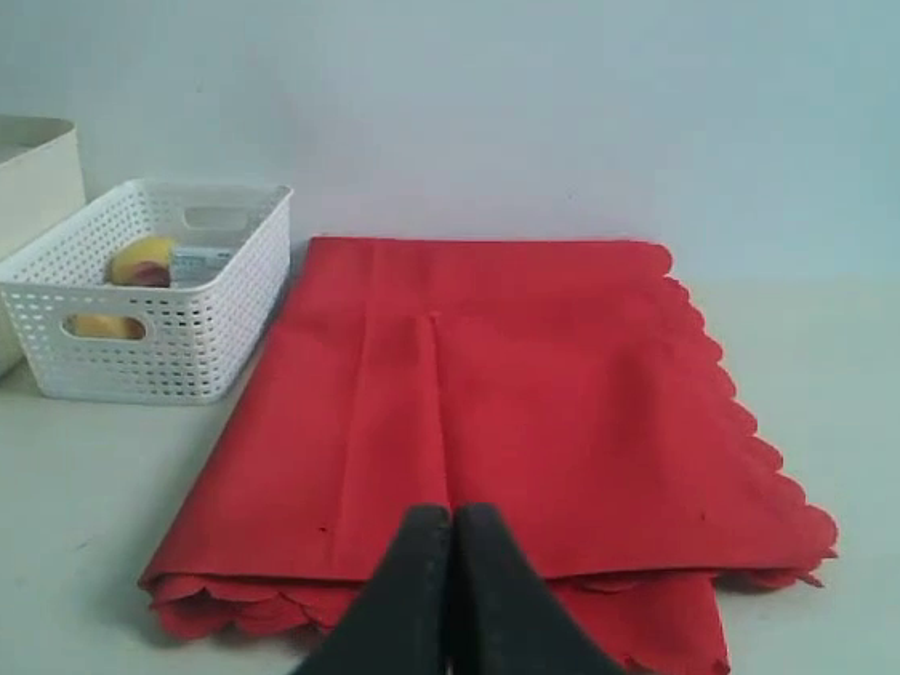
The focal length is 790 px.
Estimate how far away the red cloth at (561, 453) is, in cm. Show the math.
Real span ≈ 33.1 cm
Endpoints: (226, 424), (786, 474)
Apparent span = √((786 - 226)² + (474 - 424)²) = 562 px
Distance = focal length × real span / apparent span = 790 × 33.1 / 562 = 46.5 cm
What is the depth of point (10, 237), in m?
0.534
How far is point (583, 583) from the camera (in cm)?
37.7
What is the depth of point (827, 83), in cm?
61.0
